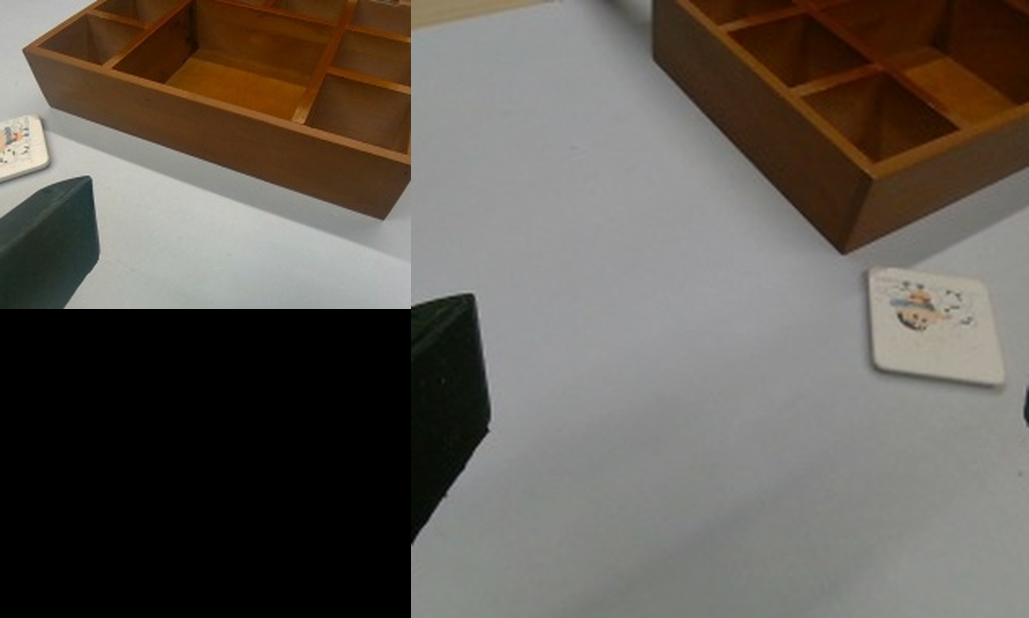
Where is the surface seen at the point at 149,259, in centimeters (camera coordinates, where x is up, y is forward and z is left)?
(-5.8, 19.6, 3.0)

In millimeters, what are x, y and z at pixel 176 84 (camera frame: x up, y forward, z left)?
(59, 301, 24)

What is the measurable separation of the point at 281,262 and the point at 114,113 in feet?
0.498

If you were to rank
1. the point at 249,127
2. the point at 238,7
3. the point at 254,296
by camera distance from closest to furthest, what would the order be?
1. the point at 254,296
2. the point at 249,127
3. the point at 238,7

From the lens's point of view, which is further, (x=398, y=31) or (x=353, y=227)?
(x=398, y=31)

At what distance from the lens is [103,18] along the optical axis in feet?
0.927

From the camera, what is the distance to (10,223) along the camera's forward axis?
0.067 m

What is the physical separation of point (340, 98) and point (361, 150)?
0.064m

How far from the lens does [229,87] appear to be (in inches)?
11.69

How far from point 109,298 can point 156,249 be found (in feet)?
0.113

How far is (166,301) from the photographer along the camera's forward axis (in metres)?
0.180

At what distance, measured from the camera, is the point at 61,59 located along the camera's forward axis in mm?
243

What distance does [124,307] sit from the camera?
178mm

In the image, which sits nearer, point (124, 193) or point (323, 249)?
point (323, 249)

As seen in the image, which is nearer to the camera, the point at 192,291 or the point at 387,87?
the point at 192,291

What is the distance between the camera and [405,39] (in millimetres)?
250

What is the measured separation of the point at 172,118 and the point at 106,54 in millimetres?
118

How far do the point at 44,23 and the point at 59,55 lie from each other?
0.562 feet

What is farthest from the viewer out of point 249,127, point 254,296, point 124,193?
point 124,193

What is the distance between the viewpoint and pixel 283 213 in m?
0.212

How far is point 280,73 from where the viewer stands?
0.306 m

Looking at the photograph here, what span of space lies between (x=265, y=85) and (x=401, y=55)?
0.348 feet

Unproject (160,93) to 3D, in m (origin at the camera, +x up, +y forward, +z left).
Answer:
(0.037, 0.218, 0.027)
